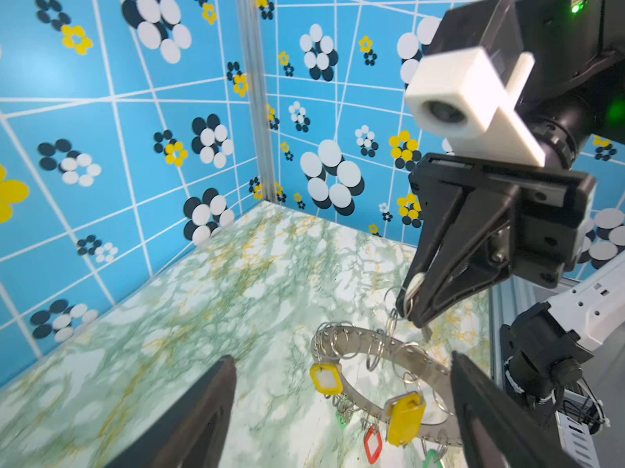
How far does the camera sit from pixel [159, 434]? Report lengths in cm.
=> Somewhere near 6.7 cm.
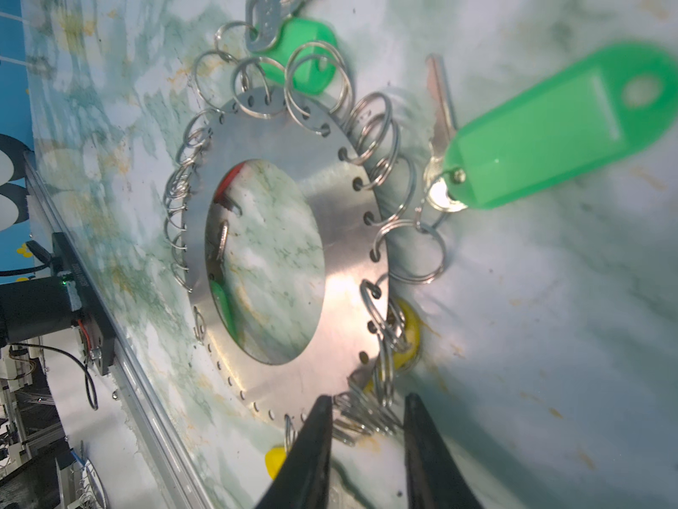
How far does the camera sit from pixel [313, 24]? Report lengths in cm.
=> Somewhere near 10.2 cm.
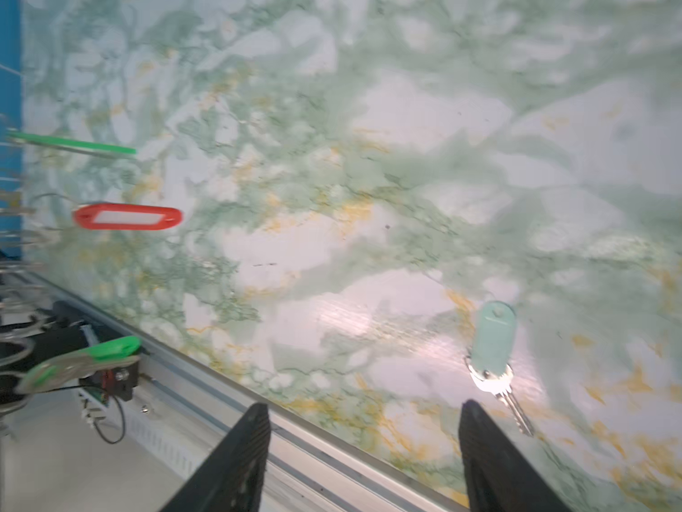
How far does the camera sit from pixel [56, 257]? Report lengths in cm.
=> Somewhere near 48.7 cm.
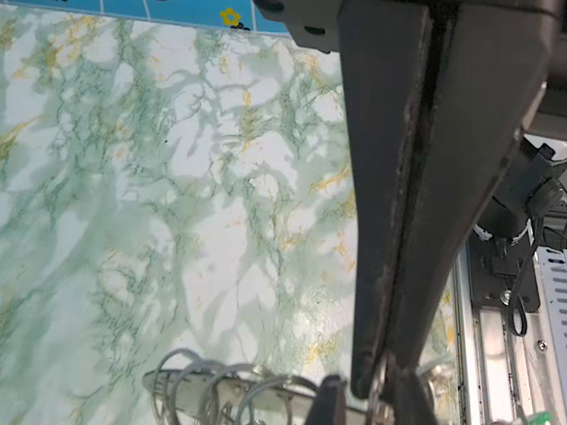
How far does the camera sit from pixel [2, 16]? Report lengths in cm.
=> Somewhere near 72.6 cm.
